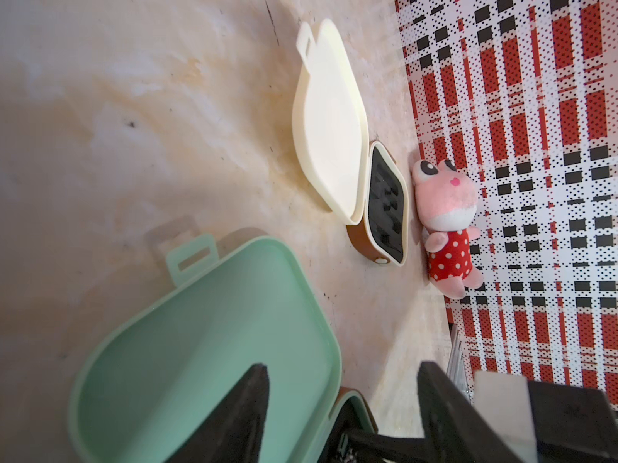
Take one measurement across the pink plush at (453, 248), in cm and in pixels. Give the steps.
Real span: about 19.7 cm
Edges: (441, 162), (461, 297)
Span in pixels = sqrt((461 - 441)^2 + (297 - 162)^2) = 136 px
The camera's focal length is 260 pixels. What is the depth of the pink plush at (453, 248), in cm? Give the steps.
Distance from the camera = focal length * real span / span in pixels = 260 * 19.7 / 136 = 37.7 cm
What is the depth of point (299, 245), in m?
0.17
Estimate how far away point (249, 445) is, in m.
0.08
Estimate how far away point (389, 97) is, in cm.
35.9
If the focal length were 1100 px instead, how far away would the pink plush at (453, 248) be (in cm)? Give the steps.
Distance from the camera = focal length * real span / span in pixels = 1100 * 19.7 / 136 = 159.3 cm
